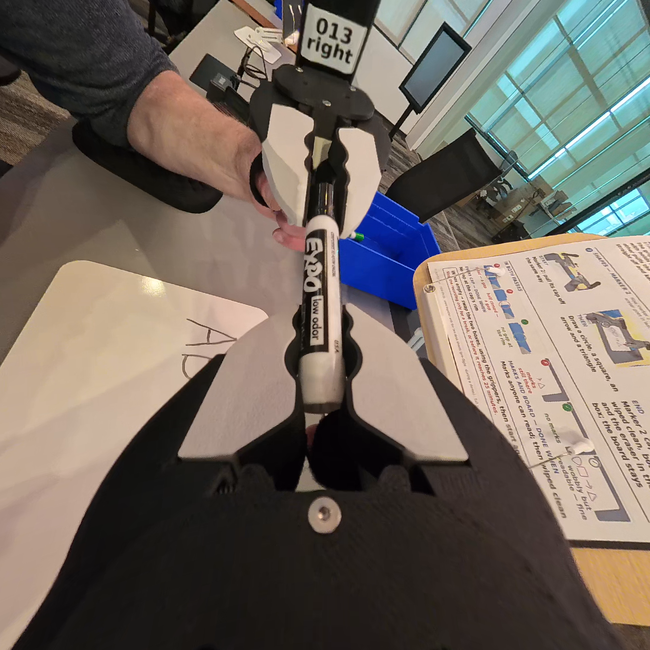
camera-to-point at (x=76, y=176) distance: 338 mm
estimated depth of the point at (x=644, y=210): 4322 mm
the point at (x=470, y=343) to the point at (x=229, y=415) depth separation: 210 mm
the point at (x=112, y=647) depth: 36 mm
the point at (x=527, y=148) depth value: 4795 mm
